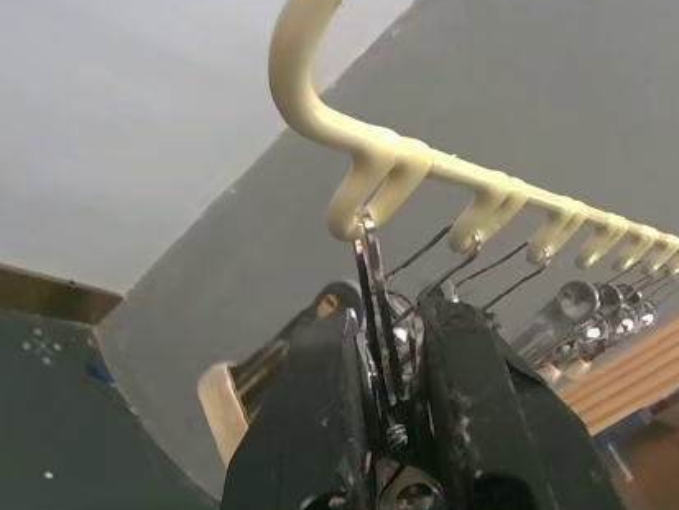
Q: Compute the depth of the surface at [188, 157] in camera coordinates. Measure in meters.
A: 1.114 m
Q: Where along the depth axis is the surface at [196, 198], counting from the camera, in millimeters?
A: 1205 mm
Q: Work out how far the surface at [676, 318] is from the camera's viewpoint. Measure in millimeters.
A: 475 mm
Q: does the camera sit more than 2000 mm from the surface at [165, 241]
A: no
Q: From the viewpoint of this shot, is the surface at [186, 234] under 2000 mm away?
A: yes
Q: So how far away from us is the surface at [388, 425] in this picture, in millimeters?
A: 91 mm
